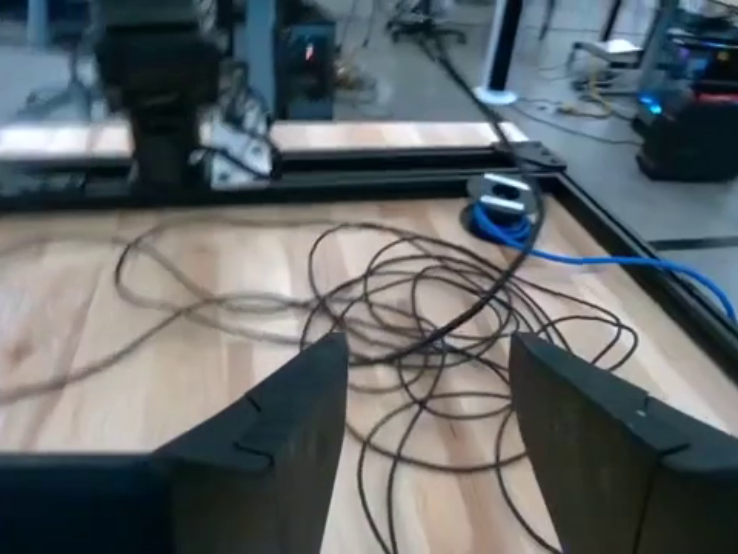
[INFO] range to the surface at (343, 405): 9 cm.
[INFO] lens-to-surface at (694, 490) distance: 5 cm.
[INFO] the surface at (397, 40) or the surface at (672, 45) farther away: The surface at (397, 40).
[INFO] Euclidean the surface at (40, 102)–the surface at (672, 45): 339 cm.
[INFO] more distant: the surface at (291, 528) or the surface at (731, 86): The surface at (731, 86).
[INFO] the surface at (40, 102) distance to camera: 247 cm.
